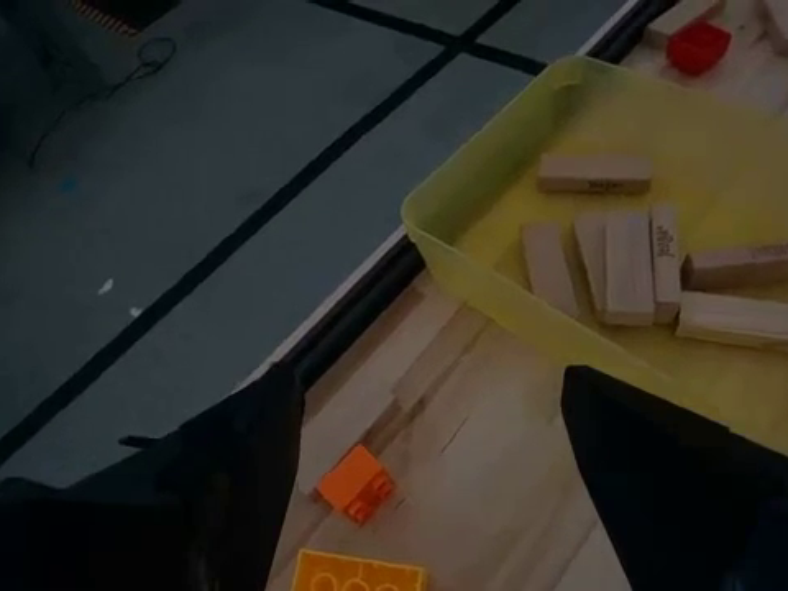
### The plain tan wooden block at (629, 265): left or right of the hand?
Pretty sure it's right.

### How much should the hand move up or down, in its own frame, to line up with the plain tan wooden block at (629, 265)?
Go 0.032 meters down.

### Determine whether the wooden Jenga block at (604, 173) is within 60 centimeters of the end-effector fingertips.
yes

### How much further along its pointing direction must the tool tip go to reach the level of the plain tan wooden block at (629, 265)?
0.204 meters or so.

